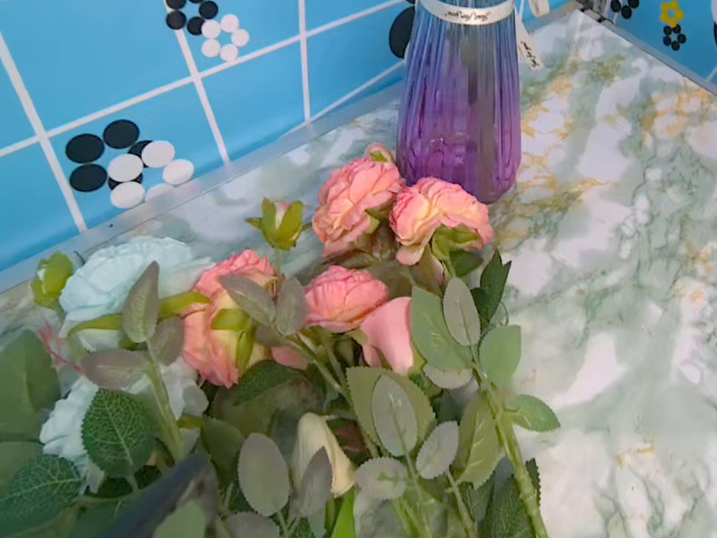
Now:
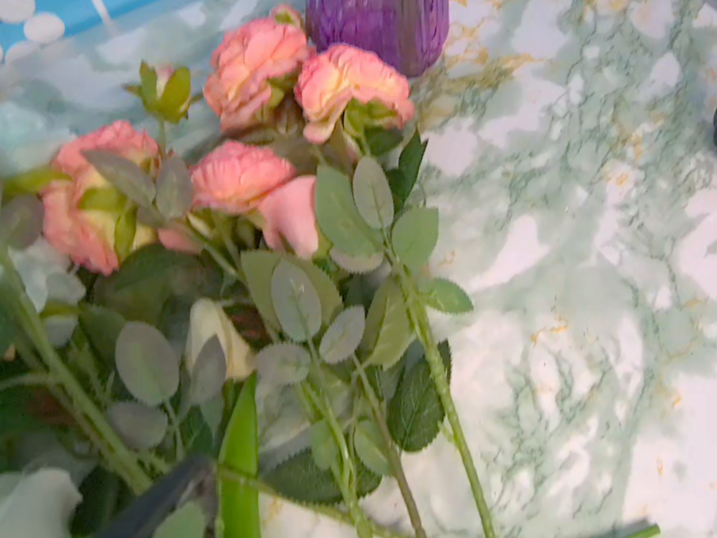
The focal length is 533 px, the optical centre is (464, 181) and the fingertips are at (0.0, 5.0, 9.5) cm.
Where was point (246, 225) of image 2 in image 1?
[348, 342]
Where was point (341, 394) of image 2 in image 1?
[434, 513]
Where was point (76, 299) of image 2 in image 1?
[201, 411]
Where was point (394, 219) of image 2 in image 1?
[480, 337]
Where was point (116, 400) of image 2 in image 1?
[234, 510]
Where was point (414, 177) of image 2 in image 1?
[499, 296]
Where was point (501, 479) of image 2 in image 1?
out of view
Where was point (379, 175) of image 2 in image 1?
[466, 295]
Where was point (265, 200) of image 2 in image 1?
[366, 319]
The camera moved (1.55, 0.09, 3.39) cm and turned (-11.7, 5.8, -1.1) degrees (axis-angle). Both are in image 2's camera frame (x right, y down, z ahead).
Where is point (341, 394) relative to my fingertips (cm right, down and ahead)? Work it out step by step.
Same point in image 1: (434, 513)
Lens distortion: small
Corrected for the turn = (434, 513) rotated by (11.7, -5.8, 1.1) degrees = (380, 379)
Disparity in x = 380 − 341 = 39 px
Pixels from centre = 380 − 464 = -84 px
Depth = (focal length × move right − pixels from centre × move ahead) ÷ disparity = (533 × 1.55 − (-84) × 3.39) ÷ 39 = (826.15 − (-284.76)) ÷ 39 = 1110.91 ÷ 39 = 28.5 cm
Right of the camera ≈ -6.6 cm
Down from the camera ≈ 10.7 cm
Offset = (right, down, depth) − fingertips = (-6.6, 10.7, 28.5) − (0.0, 5.0, 9.5) = (-6.6, 5.7, 19.0) cm
If I closed now, would that point be between the fingertips? no
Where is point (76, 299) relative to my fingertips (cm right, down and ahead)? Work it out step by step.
Same point in image 1: (201, 411)
Lens distortion: small
Corrected for the turn = (201, 411) rotated by (11.7, -5.8, 1.1) degrees = (147, 294)
Disparity in x = 147 − 76 = 71 px
Pixels from centre = 147 − 464 = -317 px
Depth = (focal length × move right − pixels from centre × move ahead) ÷ disparity = (533 × 1.55 − (-317) × 3.39) ÷ 71 = (826.15 − (-1074.63)) ÷ 71 = 1900.78 ÷ 71 = 26.8 cm
Right of the camera ≈ -19.6 cm
Down from the camera ≈ 5.6 cm
Offset = (right, down, depth) − fingertips = (-19.6, 5.6, 26.8) − (0.0, 5.0, 9.5) = (-19.6, 0.6, 17.3) cm
If I closed now, would that point be between the fingertips? no
